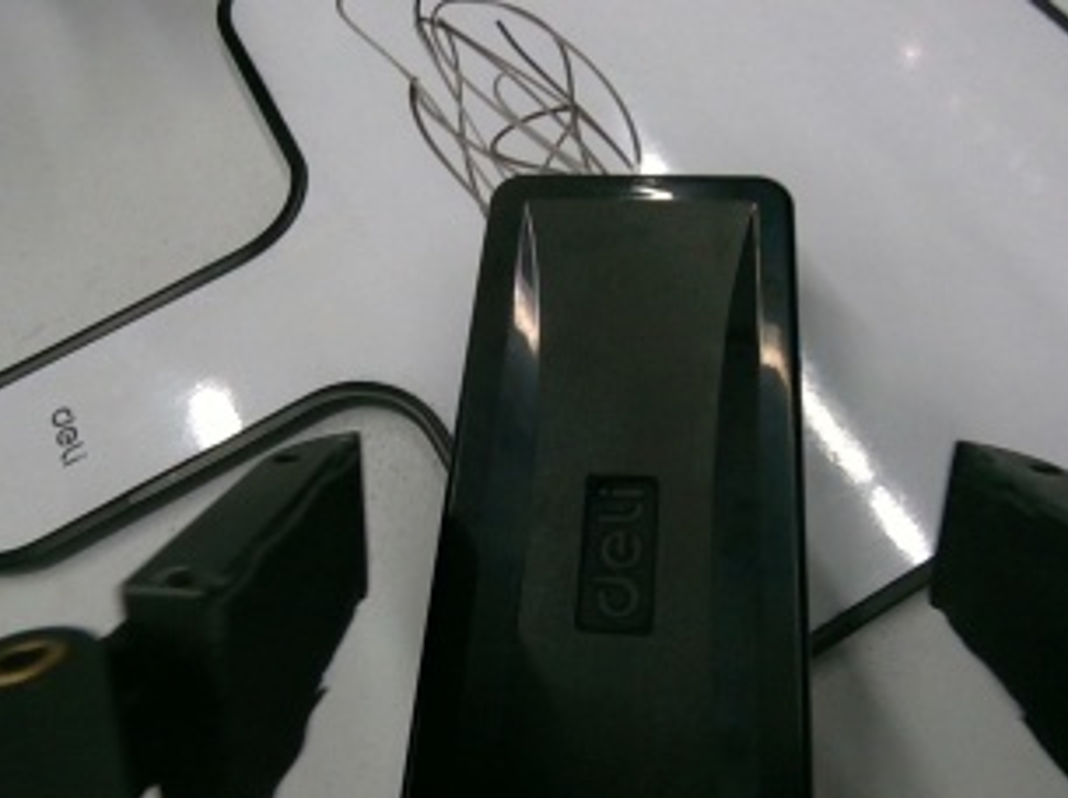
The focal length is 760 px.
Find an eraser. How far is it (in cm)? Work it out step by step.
Location: (621, 526)
Edges: (449, 507), (800, 507)
Span in the image = 800 − 449 = 351 px
Actual span ≈ 4.0 cm
Distance = focal length × actual span ÷ span in the image = 760 × 4.0 ÷ 351 = 8.7 cm
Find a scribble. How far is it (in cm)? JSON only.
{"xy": [516, 89], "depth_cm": 17.0}
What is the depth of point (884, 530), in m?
0.127
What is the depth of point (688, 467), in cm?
8.8
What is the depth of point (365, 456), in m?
0.142
